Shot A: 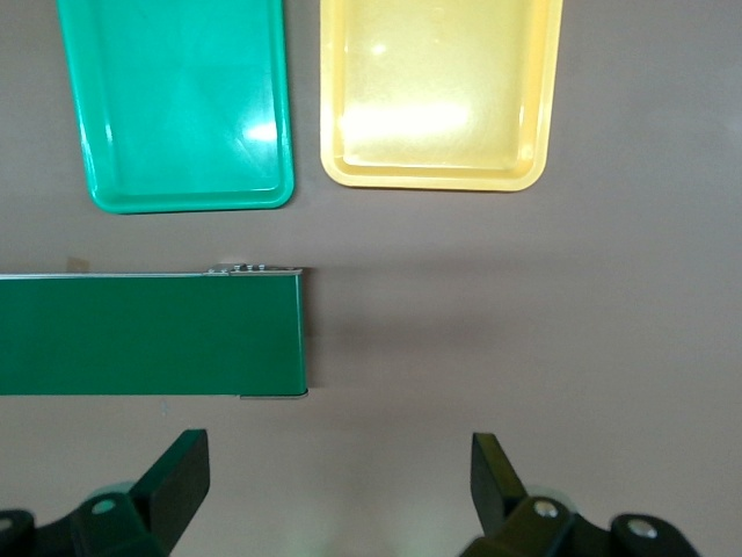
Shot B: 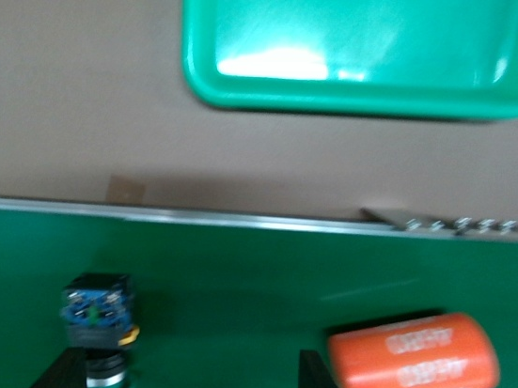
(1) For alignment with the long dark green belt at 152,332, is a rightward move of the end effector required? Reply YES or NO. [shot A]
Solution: NO
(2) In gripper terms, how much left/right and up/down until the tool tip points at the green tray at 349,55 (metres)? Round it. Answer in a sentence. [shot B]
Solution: Centering the claw on the green tray at 349,55 means moving it 0.11 m right and 0.17 m up.
